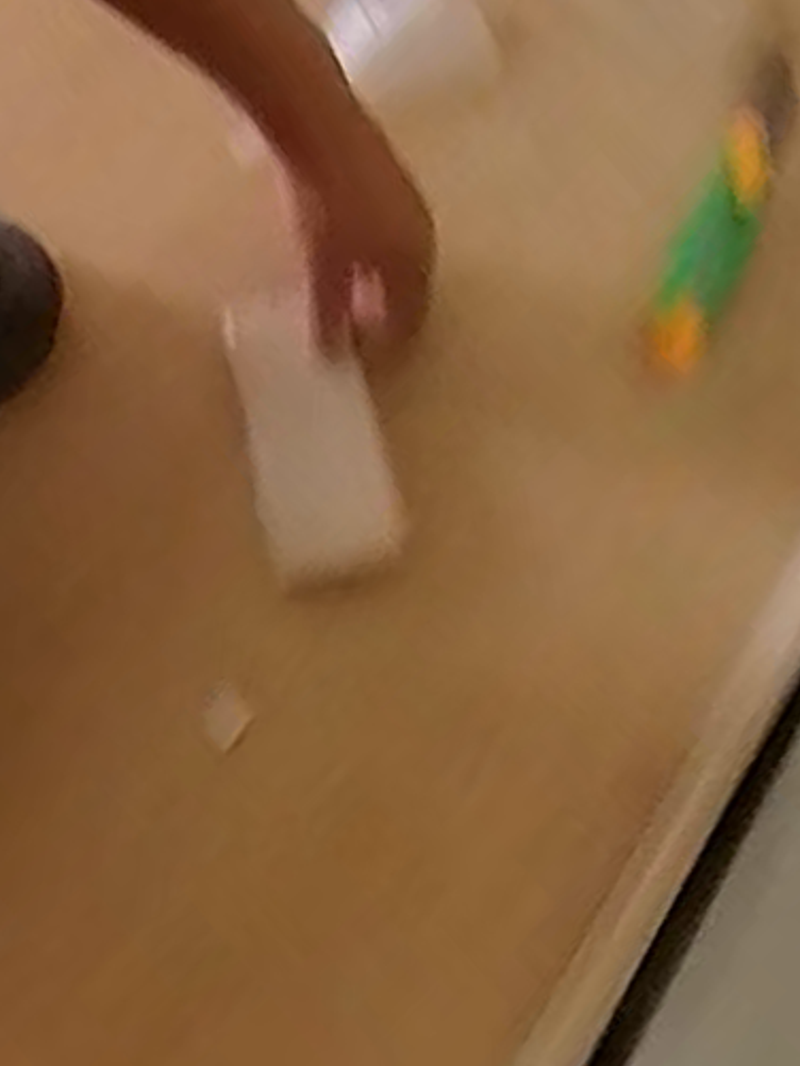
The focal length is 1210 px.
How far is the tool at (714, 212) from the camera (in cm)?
71.5
